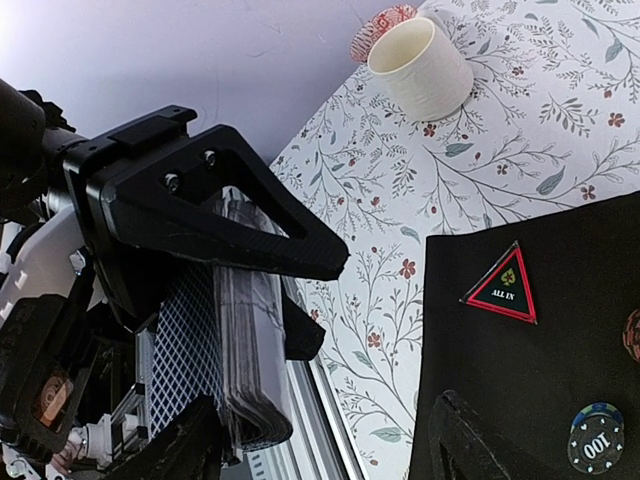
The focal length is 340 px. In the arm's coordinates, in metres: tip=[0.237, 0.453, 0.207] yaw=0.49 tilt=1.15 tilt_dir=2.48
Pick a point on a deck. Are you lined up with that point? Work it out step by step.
Deck: pixel (250, 341)
Going straight down, the gripper lands at: (326, 412)
Error right in the image ≈ 0.000 m
Error up in the image ≈ 0.017 m
Image right, in the arm's axes = (cos(yaw), sin(yaw)) = (cos(0.49), sin(0.49)) = (0.882, 0.471)
Image up, in the arm's axes = (-sin(yaw), cos(yaw)) = (-0.471, 0.882)
Move = error right · image right + error up · image up = 0.000 · (0.882, 0.471) + 0.017 · (-0.471, 0.882) = (-0.008, 0.015) m
Goal = tip + move = (0.237, 0.453) + (-0.008, 0.015) = (0.229, 0.468) m
Length of the move = √((-0.008)² + 0.015²) = 0.017 m
Lined up (within 0.02 m)? 0.017 < 0.02, so yes
